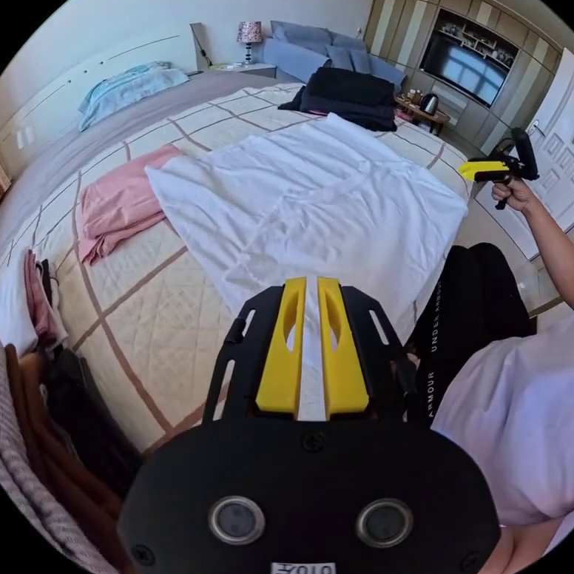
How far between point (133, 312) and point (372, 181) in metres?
0.463

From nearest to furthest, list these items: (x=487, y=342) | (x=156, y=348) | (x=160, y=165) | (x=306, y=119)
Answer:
1. (x=156, y=348)
2. (x=487, y=342)
3. (x=160, y=165)
4. (x=306, y=119)

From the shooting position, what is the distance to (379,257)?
285mm

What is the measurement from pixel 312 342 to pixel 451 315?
12.80 inches

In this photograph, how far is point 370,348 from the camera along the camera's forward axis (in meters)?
0.076

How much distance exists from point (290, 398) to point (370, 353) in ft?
0.114

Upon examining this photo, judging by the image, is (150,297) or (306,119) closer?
(150,297)

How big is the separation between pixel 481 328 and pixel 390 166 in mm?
407

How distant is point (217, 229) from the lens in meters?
0.291

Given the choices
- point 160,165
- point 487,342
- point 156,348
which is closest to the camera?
point 156,348

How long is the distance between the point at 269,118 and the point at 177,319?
0.595 metres

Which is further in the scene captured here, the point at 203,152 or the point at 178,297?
the point at 203,152

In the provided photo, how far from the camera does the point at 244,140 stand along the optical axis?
41.8 centimetres

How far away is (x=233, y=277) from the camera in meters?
0.258

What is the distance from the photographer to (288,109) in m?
0.535

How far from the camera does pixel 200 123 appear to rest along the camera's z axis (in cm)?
47.5

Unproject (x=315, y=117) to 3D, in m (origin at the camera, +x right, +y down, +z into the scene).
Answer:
(0.078, -0.527, 0.512)

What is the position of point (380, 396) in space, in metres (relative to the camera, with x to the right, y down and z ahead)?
(0.031, 0.037, 0.059)

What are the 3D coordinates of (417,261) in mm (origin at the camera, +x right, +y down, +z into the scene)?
(214, -42, 298)

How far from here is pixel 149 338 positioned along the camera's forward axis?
218mm

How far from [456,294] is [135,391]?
578 mm

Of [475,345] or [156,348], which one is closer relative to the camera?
[156,348]

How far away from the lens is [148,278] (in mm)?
253
